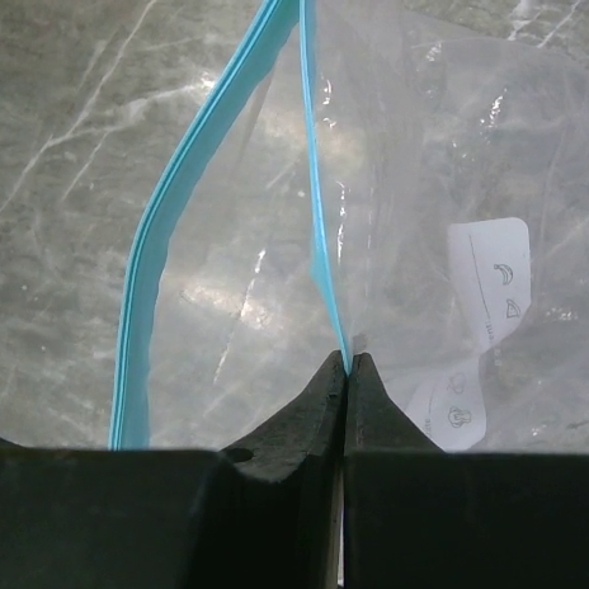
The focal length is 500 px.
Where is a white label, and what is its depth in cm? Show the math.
Location: (489, 253)
Edges: (486, 221), (498, 341)
Size in the image = √((498 - 486)² + (341 - 221)²) = 121 px
True size ≈ 8.1 cm
Distance from the camera = focal length · true size / size in the image = 500 · 8.1 / 121 = 33.5 cm
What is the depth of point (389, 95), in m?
0.318
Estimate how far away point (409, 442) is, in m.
0.082
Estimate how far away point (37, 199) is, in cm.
33.9
